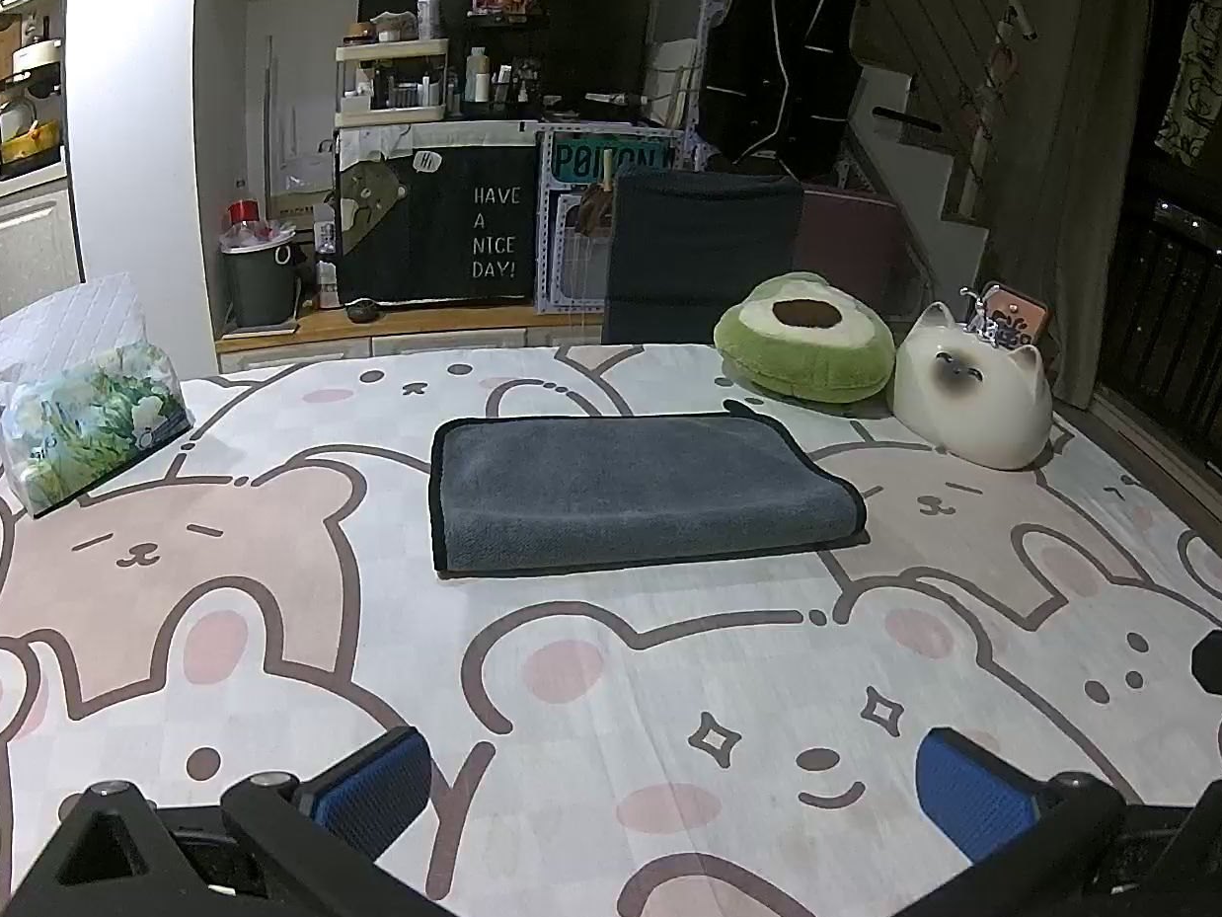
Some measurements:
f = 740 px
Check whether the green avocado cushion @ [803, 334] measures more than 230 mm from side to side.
No
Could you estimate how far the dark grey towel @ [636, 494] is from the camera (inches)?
20.7 in
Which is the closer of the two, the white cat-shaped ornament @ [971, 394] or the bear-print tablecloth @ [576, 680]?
The bear-print tablecloth
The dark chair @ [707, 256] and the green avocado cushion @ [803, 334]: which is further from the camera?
The dark chair
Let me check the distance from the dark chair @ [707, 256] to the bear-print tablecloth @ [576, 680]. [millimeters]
1135 mm
